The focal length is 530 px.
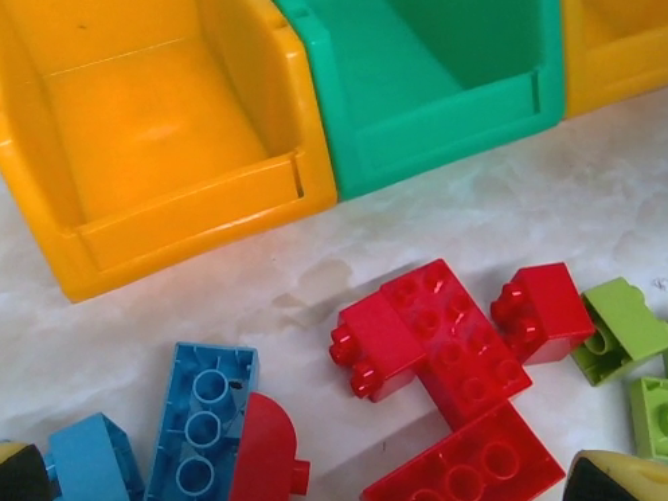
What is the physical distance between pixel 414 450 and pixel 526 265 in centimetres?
10.5

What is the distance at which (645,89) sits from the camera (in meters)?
0.29

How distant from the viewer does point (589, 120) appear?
309 millimetres

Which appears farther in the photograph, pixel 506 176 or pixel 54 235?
pixel 506 176

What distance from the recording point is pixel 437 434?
209mm

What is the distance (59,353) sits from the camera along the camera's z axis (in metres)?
0.22

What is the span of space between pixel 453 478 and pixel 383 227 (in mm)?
122

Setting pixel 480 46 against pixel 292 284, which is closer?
pixel 292 284

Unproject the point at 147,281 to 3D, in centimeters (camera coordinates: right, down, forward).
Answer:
(-8.6, 1.4, 23.8)

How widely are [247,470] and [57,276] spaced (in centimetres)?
10.5

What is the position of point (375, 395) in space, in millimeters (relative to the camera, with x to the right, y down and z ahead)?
(16, 57, 207)

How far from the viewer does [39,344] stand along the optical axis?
0.22m

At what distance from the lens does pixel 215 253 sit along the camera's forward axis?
24.8 cm

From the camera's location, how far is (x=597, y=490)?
0.09m

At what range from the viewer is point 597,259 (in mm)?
259

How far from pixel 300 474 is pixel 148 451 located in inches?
2.61

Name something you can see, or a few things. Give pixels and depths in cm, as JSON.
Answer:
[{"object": "loose legos", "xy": [457, 485], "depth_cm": 18.2}]

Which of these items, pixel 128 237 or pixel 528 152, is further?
pixel 528 152
